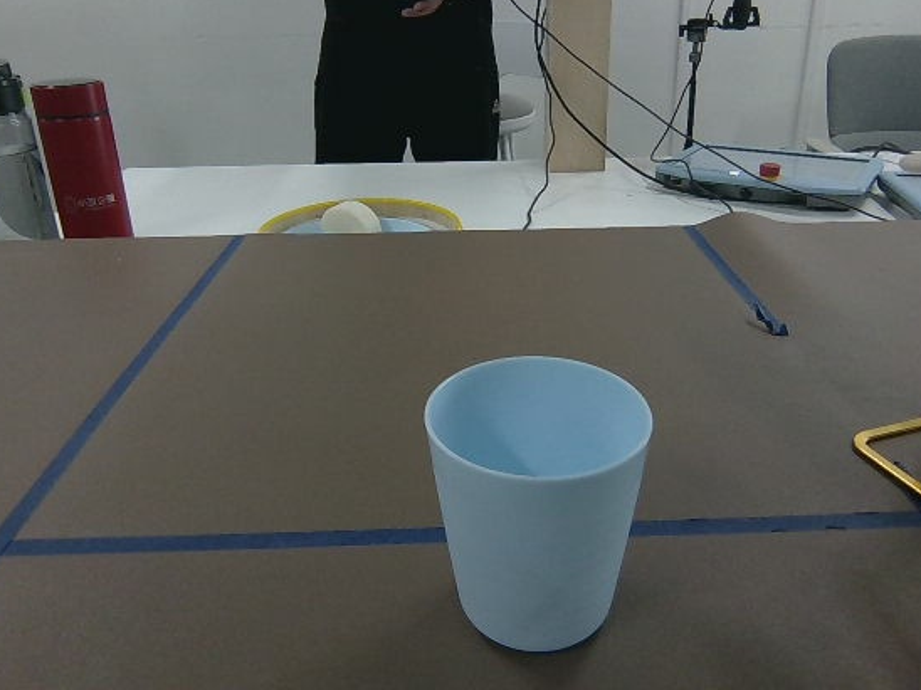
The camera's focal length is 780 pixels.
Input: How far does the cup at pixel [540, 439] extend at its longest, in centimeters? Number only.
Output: 10.4
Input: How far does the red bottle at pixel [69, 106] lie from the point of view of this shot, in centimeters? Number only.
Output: 72.3
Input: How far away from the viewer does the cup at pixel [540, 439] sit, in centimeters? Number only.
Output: 30.9
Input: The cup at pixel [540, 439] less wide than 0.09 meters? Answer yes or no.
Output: yes
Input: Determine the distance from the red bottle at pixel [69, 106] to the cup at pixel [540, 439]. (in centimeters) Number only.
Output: 62.6
